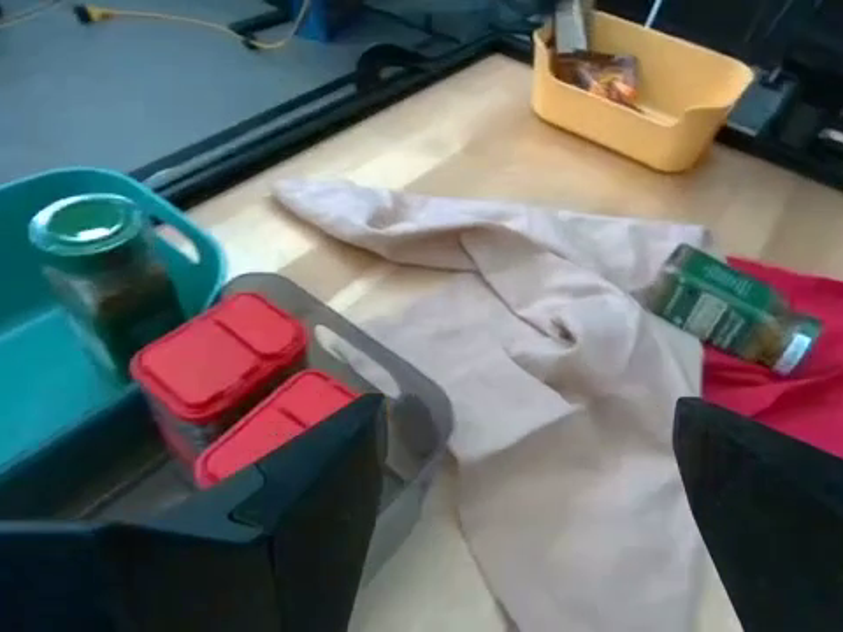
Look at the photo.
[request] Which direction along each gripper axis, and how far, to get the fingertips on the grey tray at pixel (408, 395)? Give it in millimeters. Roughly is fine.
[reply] left by 37 millimeters, then down by 65 millimeters, then forward by 136 millimeters
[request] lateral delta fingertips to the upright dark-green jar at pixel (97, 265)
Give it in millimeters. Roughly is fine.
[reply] left by 176 millimeters
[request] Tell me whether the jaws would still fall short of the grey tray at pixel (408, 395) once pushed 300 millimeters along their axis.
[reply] nope
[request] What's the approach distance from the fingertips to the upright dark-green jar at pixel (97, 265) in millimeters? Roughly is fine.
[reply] 150 millimeters
